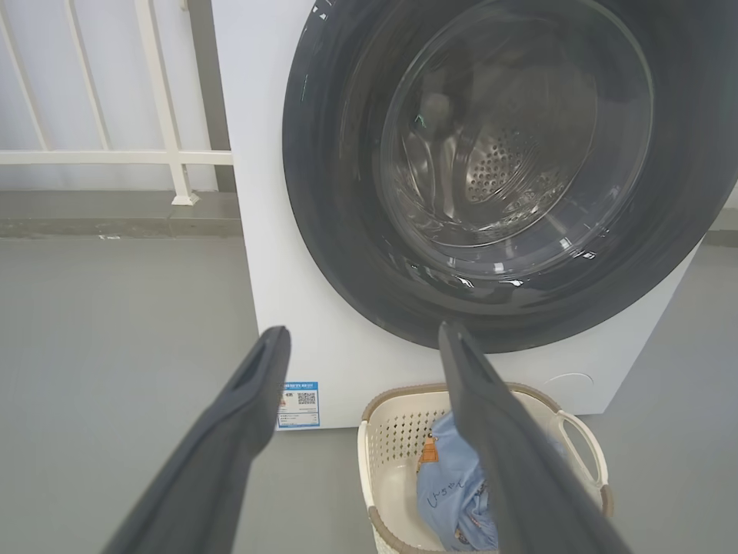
**What distance separates the spot at (571,122) from the camera in metres?**
0.401

**Taking the spot at (676,94) as the reference, how far behind it is the spot at (553,301) in depth in metres?**
0.114

**Find the depth of the spot at (1,39). (in metres)**
0.842

**Please tell me the depth of the spot at (335,311) as seen from the camera. (in metres)**
0.463

**Which is further off, the spot at (269,92) or the spot at (111,85)?**
spot at (111,85)

**How far is the spot at (269,92) from the spot at (676,94) in metres?**
0.381

**Distance between the spot at (335,311) and the spot at (553,301) please
(in metres)**
0.265

